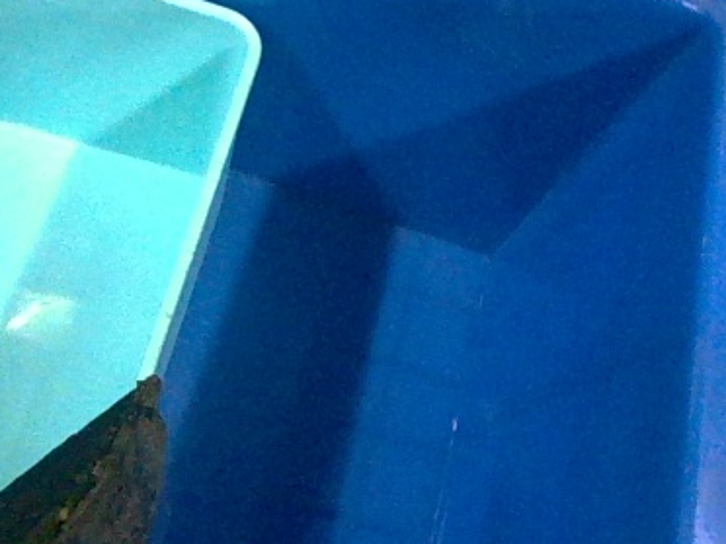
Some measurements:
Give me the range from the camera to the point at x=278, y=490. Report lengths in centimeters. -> 30.7 cm
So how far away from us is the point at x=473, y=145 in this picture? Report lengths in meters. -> 0.272 m
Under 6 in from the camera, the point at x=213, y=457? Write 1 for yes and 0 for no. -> 0
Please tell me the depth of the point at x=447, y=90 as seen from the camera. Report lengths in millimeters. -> 248 mm
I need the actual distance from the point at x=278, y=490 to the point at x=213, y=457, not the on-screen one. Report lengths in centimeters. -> 2.8 cm
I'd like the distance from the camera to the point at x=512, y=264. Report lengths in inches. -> 12.1 in
